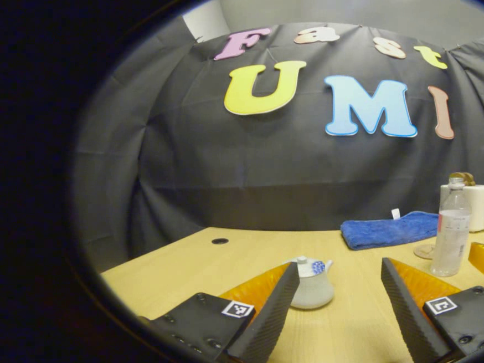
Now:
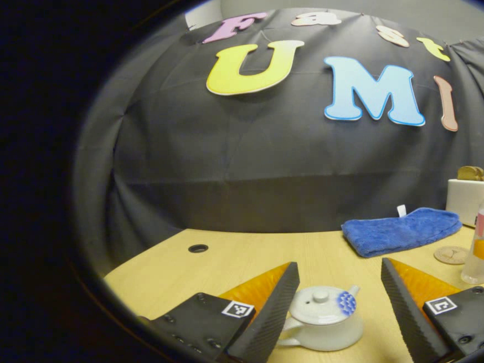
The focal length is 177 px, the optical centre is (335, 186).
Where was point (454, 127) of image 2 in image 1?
[449, 135]
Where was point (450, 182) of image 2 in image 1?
[442, 187]
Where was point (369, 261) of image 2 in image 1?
[358, 254]
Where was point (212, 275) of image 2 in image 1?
[231, 258]
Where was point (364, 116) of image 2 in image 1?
[360, 131]
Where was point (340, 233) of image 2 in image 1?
[339, 231]
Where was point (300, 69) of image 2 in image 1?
[304, 89]
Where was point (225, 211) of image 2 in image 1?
[244, 212]
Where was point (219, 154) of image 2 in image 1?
[238, 165]
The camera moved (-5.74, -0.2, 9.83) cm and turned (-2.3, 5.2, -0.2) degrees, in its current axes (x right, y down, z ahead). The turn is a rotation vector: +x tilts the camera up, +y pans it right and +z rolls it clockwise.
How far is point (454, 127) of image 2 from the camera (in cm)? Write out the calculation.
In image 1: (449, 135)
Lens distortion: too large to triangulate
Depth by eye: about 63.8 cm
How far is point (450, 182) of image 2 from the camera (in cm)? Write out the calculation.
In image 1: (442, 187)
Lens distortion: too large to triangulate
Depth by eye: about 57.3 cm
